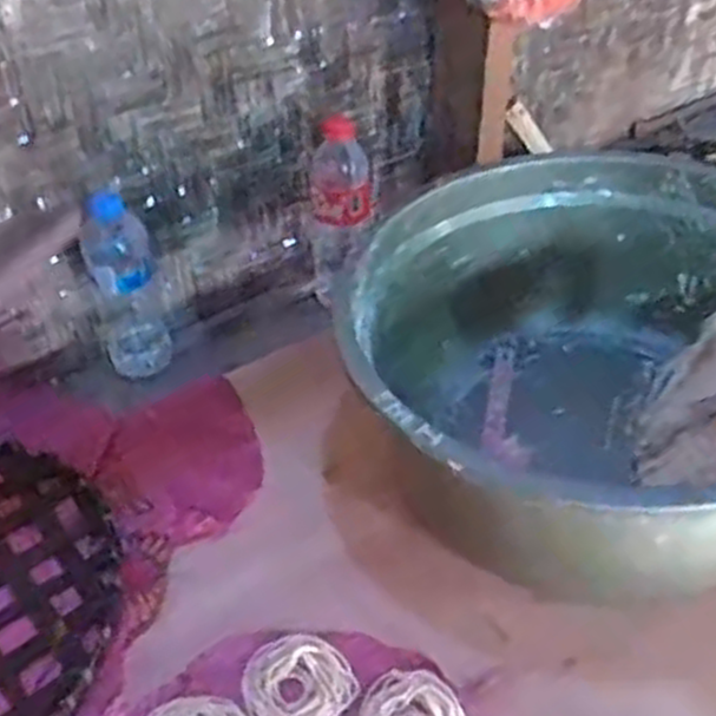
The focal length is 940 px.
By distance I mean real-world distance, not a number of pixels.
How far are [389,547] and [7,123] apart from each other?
1.760 ft

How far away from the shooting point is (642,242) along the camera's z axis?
902 mm

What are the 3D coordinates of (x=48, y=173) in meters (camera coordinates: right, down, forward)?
(-0.309, -0.184, 0.949)

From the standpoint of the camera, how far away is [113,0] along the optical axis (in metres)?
0.894

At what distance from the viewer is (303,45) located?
3.400 ft

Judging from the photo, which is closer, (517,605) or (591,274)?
(517,605)

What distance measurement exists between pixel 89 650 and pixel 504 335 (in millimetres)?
486

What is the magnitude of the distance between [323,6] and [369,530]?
1.899ft

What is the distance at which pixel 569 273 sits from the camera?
91.6 centimetres

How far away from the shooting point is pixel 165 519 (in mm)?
769

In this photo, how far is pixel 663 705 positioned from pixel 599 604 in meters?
0.084

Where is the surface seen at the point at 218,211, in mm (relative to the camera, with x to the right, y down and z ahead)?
(-159, -167, 1083)

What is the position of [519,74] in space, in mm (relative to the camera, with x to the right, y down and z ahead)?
(206, -361, 1210)

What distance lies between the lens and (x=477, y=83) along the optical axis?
108.3 centimetres

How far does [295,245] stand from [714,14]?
28.39 inches

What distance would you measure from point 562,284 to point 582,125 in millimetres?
515

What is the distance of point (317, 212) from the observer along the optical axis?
1089 millimetres

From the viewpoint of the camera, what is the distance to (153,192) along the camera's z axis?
1022mm

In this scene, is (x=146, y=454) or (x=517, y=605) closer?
(x=517, y=605)

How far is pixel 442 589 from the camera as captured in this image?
727mm
